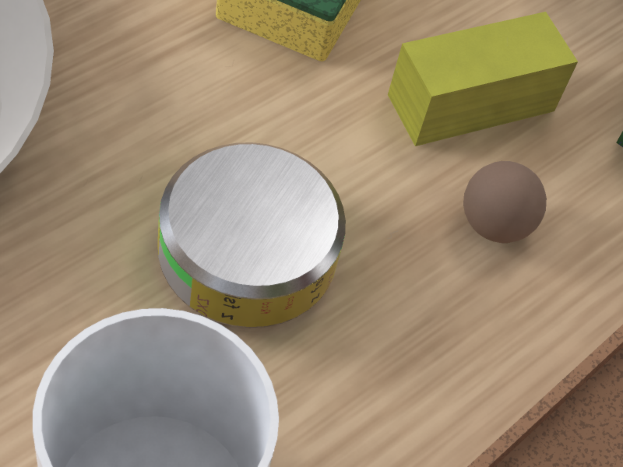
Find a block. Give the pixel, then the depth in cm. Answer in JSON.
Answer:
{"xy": [480, 77], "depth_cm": 60.4}

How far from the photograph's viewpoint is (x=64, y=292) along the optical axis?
1.818 ft

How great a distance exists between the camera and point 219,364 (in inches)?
18.37

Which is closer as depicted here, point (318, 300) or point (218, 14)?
point (318, 300)

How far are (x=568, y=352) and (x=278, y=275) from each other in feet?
0.479

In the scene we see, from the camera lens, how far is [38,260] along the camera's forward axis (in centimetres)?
56.1

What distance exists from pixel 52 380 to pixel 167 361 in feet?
0.192

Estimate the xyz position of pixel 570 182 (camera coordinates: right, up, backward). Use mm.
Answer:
(134, 26, -627)

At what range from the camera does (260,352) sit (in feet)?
1.806

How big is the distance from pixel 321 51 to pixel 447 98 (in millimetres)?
80

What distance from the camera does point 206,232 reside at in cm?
54.0

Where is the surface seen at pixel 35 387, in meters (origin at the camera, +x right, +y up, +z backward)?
(-0.120, -0.067, -0.527)

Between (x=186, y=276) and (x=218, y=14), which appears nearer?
(x=186, y=276)

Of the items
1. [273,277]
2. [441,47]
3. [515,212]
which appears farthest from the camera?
[441,47]

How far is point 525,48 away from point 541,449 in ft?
0.677

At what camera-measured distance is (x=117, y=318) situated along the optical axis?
445 millimetres

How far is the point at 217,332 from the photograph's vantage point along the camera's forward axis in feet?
1.472

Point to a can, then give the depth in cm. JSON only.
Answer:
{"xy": [250, 234], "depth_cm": 54.2}

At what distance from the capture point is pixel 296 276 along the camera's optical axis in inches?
21.01
